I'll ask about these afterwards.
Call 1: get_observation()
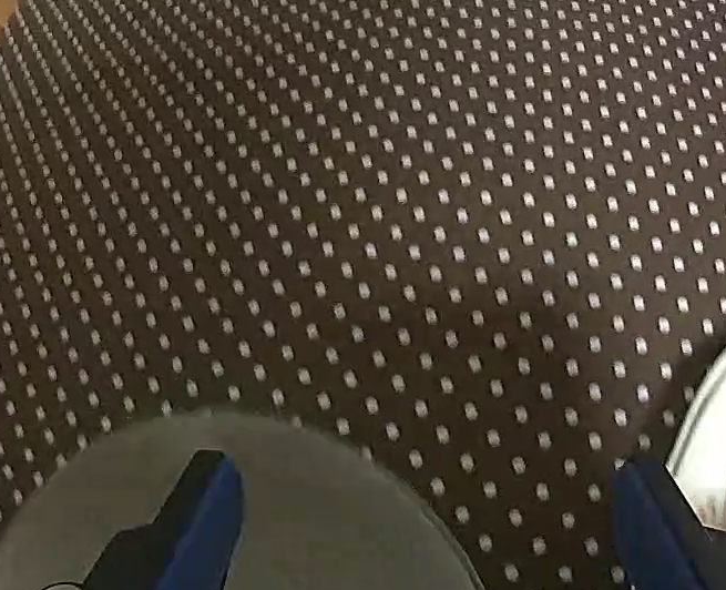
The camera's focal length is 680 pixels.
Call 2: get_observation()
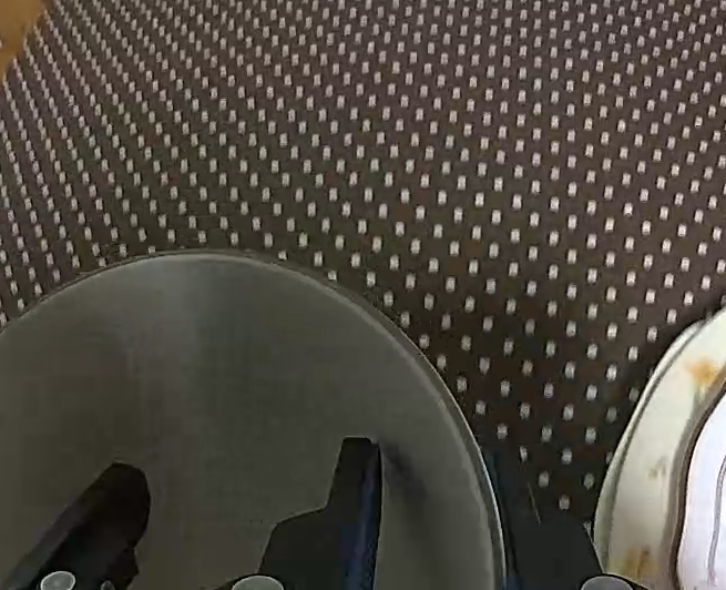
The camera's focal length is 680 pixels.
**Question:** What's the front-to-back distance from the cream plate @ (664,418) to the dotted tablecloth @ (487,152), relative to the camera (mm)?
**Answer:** 116 mm

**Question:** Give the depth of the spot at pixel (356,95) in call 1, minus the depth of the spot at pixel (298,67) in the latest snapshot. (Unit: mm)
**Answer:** -59 mm

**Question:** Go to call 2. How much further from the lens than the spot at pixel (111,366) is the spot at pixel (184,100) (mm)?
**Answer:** 219 mm

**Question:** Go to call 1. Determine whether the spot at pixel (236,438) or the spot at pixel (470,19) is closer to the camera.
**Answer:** the spot at pixel (236,438)

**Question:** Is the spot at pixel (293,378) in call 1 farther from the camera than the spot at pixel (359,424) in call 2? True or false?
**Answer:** true

